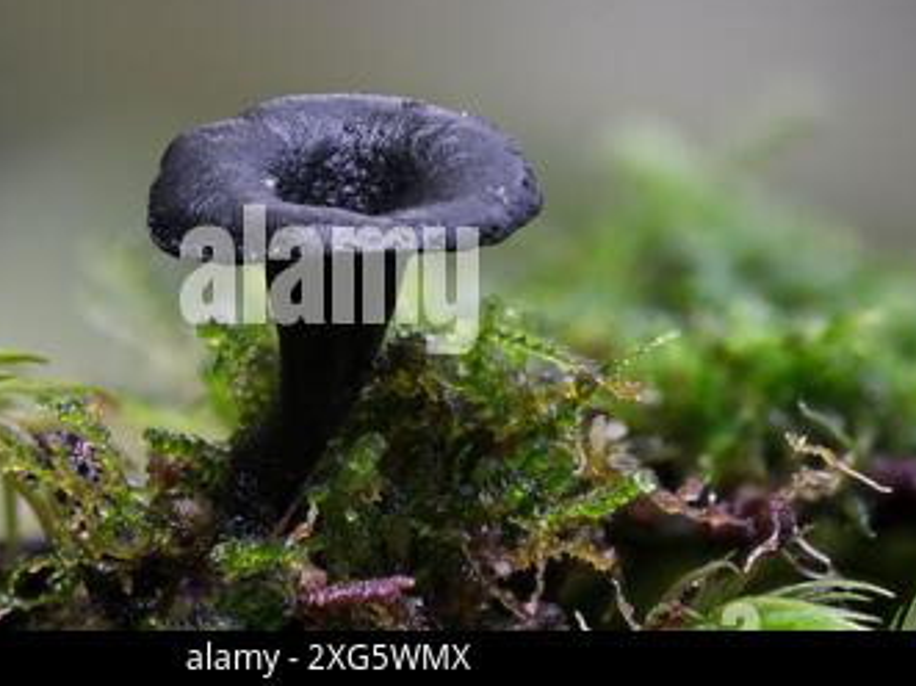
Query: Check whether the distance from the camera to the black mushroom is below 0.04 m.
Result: No
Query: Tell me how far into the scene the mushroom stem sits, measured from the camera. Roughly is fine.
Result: Seen from the camera, the mushroom stem lies at a depth of 0.09 m.
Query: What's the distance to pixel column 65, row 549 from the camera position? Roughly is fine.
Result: Pixel column 65, row 549 appears at a camera distance of 0.09 m.
